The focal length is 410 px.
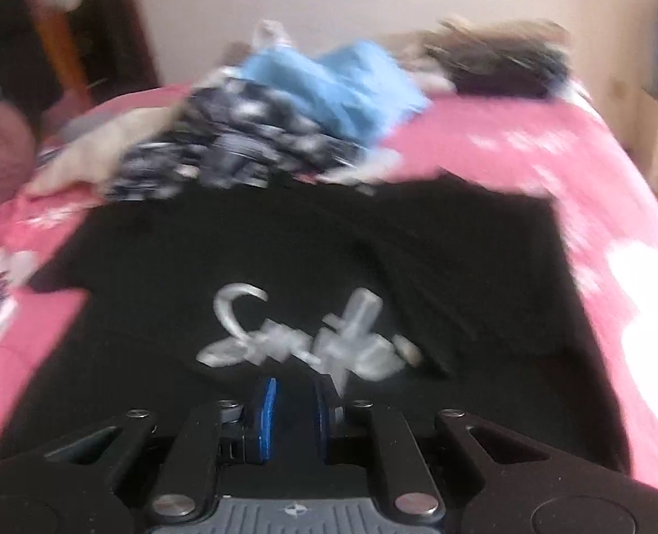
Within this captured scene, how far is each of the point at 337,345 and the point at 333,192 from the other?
0.734 feet

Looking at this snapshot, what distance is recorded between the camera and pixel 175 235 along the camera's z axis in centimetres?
43.0

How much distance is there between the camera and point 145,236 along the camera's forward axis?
438 mm

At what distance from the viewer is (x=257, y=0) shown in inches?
59.34

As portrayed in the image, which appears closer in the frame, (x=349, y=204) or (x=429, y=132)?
(x=349, y=204)

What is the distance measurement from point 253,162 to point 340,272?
224 millimetres

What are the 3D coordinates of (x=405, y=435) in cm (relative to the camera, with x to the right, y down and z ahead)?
(1.6, 3.4, 7.8)

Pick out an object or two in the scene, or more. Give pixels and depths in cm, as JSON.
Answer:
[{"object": "pink bed", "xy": [594, 172], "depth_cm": 43.1}]

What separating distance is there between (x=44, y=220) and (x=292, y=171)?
0.394m

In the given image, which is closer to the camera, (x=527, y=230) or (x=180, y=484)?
(x=180, y=484)

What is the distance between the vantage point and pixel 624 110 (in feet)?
4.356

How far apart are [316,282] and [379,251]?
2.54 inches

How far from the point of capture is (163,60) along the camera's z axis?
1.781m

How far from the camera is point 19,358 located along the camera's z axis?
322mm

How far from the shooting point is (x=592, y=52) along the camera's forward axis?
1.242 metres

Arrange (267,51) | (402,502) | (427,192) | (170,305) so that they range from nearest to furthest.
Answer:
1. (402,502)
2. (170,305)
3. (427,192)
4. (267,51)

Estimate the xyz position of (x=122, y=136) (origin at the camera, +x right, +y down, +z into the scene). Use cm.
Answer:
(-32.1, -21.1, 57.5)

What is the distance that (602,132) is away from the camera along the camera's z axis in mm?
528
